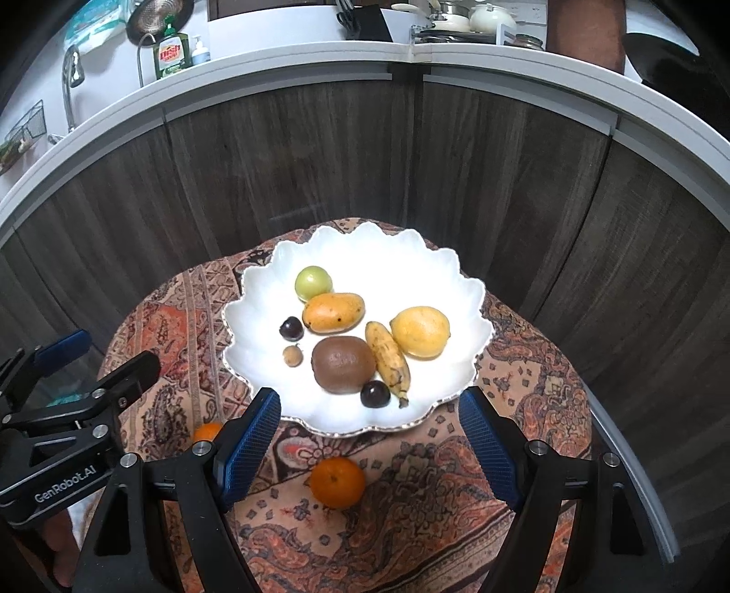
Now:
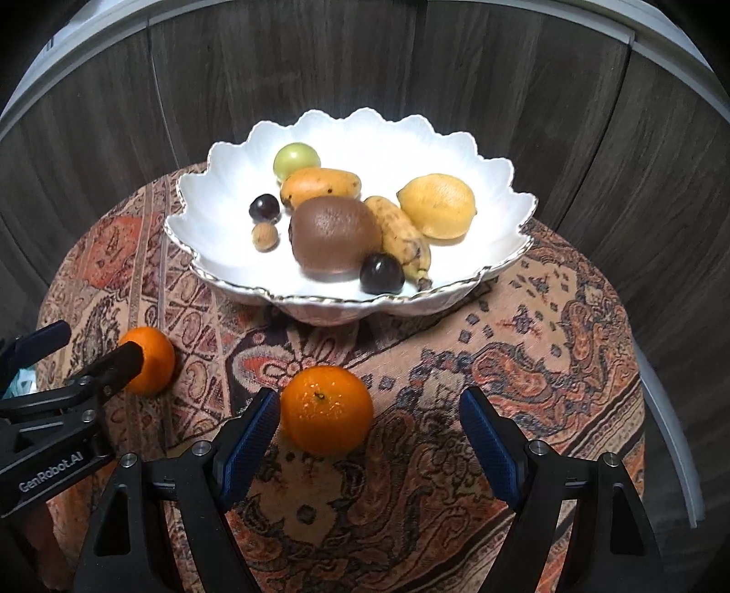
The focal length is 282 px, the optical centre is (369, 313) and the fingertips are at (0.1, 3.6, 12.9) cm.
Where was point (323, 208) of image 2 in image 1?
[334, 353]
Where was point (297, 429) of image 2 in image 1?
[320, 493]
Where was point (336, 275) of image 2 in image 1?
[344, 393]
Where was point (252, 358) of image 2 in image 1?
[290, 445]
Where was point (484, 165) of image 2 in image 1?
[464, 284]
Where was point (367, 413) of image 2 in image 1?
[362, 484]
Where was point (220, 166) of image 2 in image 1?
[253, 289]
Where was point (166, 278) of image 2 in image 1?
[219, 378]
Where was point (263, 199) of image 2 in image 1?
[289, 321]
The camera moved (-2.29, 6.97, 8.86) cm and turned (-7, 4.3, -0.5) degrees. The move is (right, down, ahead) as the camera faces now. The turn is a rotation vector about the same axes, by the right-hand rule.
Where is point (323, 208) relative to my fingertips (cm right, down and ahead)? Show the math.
Same point in image 1: (334, 353)
Lens distortion: small
Corrected for the turn = (334, 353) rotated by (7, -4.3, 0.5) degrees = (312, 318)
Disparity in y = 318 - 208 = 110 px
Pixels from centre = 318 - 313 = 5 px
Depth = (focal length × move down - pixels from centre × move ahead) / disparity = (282 × 6.97 - 5 × 8.86) / 110 = (1965.54 - 44.3) / 110 = 1921.24 / 110 = 17.5 cm
Right of the camera ≈ -3.0 cm
Down from the camera ≈ -6.9 cm
From the fingertips = (right, down, depth) - fingertips = (-3.0, -6.9, 17.5) - (0.1, 3.6, 12.9) = (-3.1, -10.5, 4.6) cm
Would the fingertips close on that exact spot? no
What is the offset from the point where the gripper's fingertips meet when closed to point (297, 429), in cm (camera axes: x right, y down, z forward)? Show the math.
Same point in image 1: (320, 493)
Lens distortion: too large to triangulate
Depth by eye ≈ 11.9 cm
Right of the camera ≈ -3.3 cm
Down from the camera ≈ 5.3 cm
From the fingertips = (right, down, depth) - fingertips = (-3.3, 5.3, 11.9) - (0.1, 3.6, 12.9) = (-3.4, 1.7, -1.0) cm
Would the fingertips close on that exact spot? maybe
